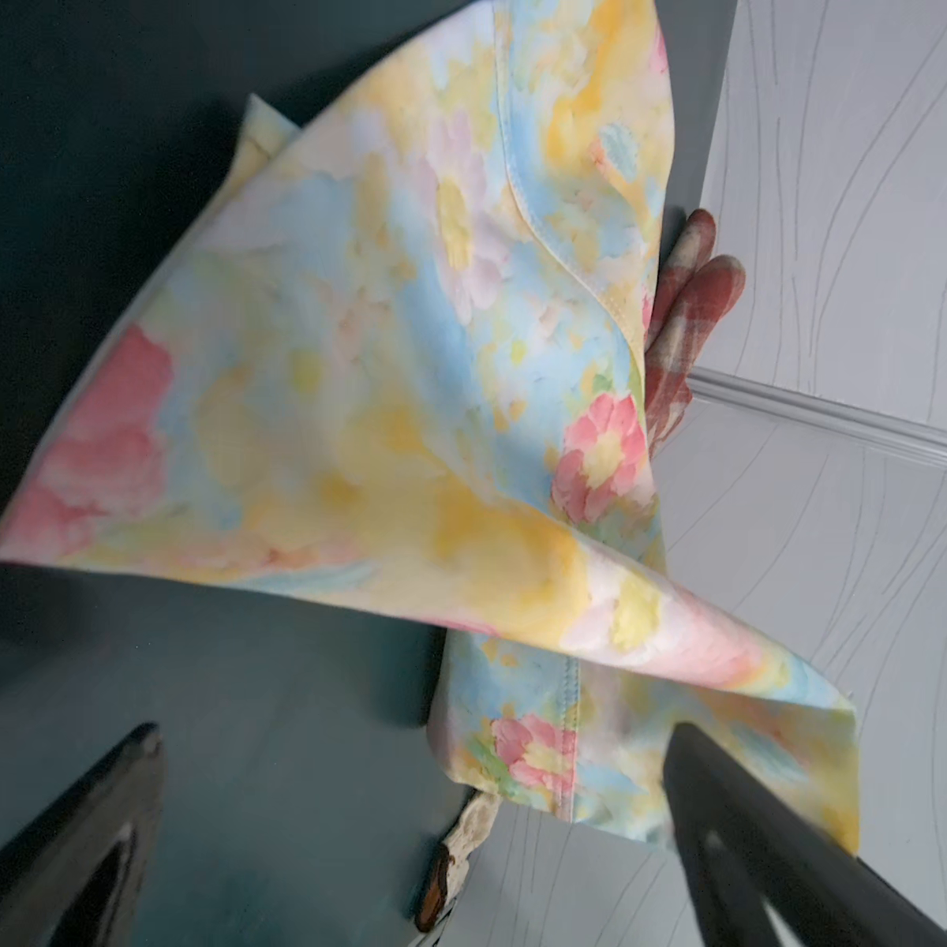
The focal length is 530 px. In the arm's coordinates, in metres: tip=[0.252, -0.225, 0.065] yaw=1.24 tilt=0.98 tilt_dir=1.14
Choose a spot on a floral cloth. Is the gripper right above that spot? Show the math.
Floral cloth: pixel (323, 396)
Spot straight below the gripper: (196, 617)
Error right in the image ≈ 0.026 m
Error up in the image ≈ 0.047 m
Image right, in the arm's axes = (cos(yaw), sin(yaw)) = (cos(1.24), sin(1.24)) = (0.325, 0.946)
Image up, in the arm's axes = (-sin(yaw), cos(yaw)) = (-0.946, 0.325)
Move = error right × image right + error up × image up = 0.026 × (0.325, 0.946) + 0.047 × (-0.946, 0.325) = (-0.036, 0.040) m
Goal = tip + move = (0.252, -0.225) + (-0.036, 0.040) = (0.216, -0.185) m
Distance to move = √((-0.036)² + 0.040²) = 0.054 m
Lined up (within 0.02 m)? 0.054 ≥ 0.02, so no
